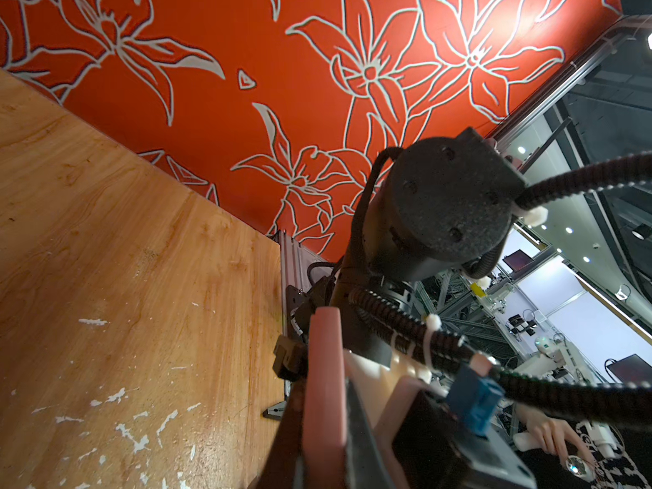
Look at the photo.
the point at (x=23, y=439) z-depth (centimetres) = 24.4
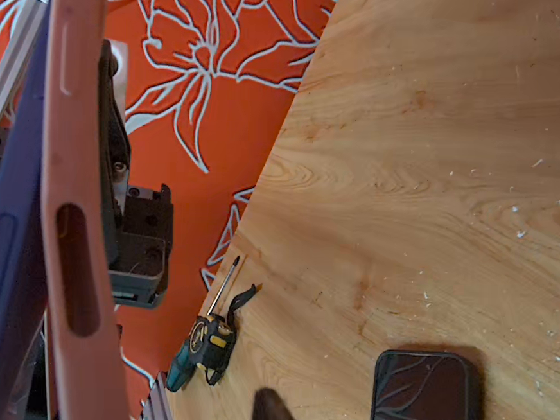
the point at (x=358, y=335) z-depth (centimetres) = 40.2
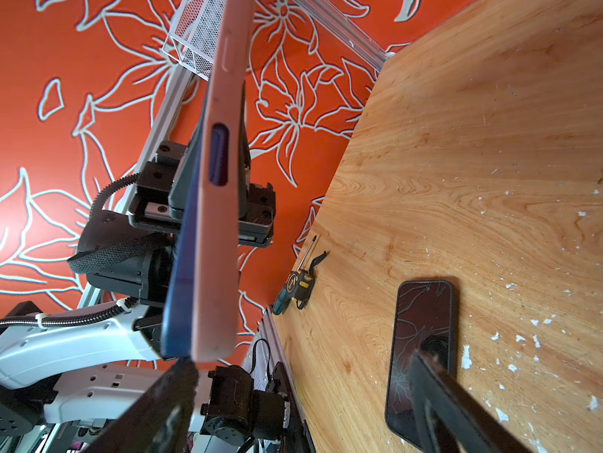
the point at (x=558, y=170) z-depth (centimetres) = 22.7
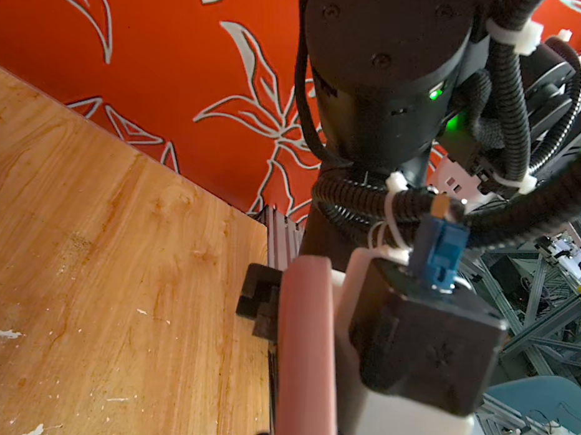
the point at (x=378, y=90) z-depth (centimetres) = 13.8
